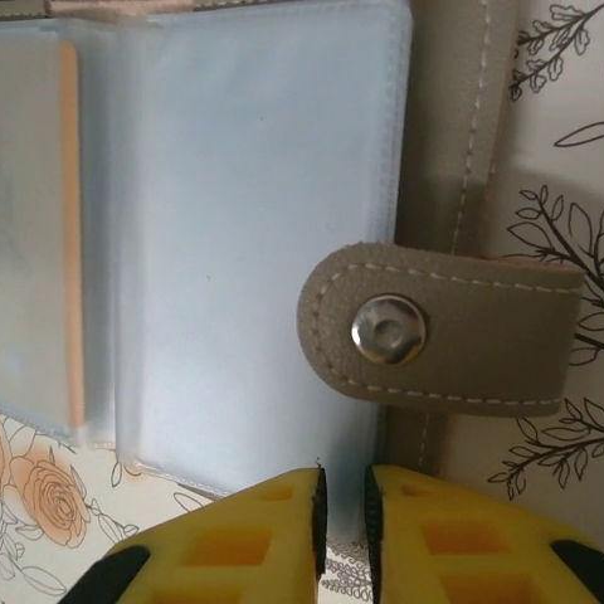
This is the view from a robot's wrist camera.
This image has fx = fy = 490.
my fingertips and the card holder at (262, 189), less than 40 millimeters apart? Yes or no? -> no
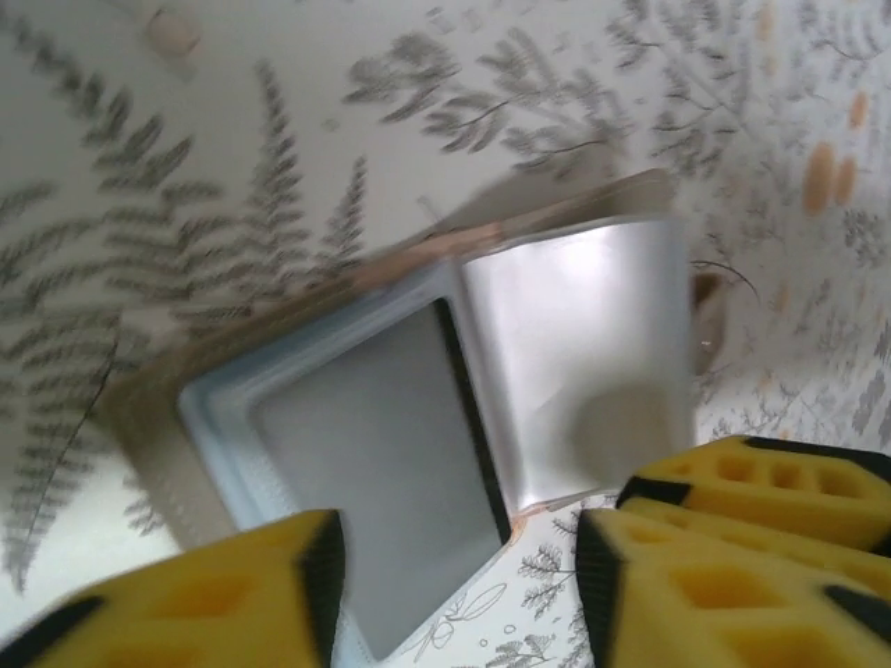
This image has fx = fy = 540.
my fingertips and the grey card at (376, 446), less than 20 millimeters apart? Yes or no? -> no
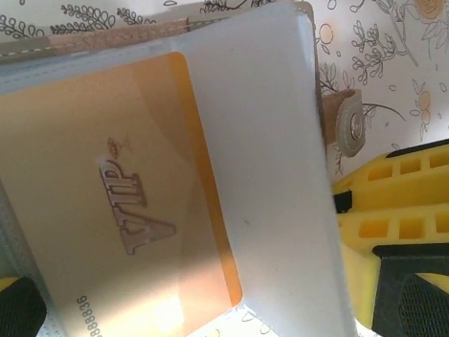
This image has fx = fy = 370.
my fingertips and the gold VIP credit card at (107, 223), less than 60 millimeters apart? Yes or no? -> yes
